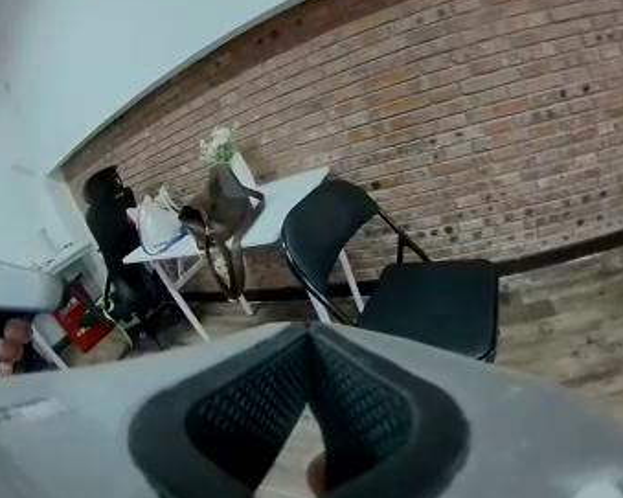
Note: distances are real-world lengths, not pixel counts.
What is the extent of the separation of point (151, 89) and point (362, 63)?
3.397 feet

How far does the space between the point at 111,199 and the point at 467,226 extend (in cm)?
175.3

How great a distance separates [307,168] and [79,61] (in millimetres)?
1503

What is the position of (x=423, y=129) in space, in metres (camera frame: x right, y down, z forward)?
(0.447, -0.453, 0.978)

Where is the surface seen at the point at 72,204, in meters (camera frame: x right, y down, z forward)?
(-2.178, -0.294, 2.066)

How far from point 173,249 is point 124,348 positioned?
1452 mm

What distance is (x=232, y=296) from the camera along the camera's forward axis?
80.2 cm

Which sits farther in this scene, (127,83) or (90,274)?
(90,274)

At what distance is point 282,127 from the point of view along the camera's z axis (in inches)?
44.97

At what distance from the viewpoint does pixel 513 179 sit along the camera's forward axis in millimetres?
975

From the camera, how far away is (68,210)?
2.042 m

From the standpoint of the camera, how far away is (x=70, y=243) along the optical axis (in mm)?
2058

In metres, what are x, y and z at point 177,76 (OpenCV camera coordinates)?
(-0.686, -0.838, 1.133)

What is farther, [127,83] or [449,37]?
[127,83]

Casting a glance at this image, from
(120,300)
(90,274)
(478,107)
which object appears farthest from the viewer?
(90,274)

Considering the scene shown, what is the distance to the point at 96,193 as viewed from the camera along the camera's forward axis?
1.190m

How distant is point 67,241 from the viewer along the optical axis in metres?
2.051

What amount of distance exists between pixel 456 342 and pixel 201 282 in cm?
170.4

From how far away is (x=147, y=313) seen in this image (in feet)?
5.505

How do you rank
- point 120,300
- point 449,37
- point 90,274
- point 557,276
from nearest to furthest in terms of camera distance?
point 449,37, point 557,276, point 120,300, point 90,274

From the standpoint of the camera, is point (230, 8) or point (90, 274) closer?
point (230, 8)

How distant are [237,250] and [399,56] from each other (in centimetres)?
89.4

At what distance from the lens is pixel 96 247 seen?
2.085 meters
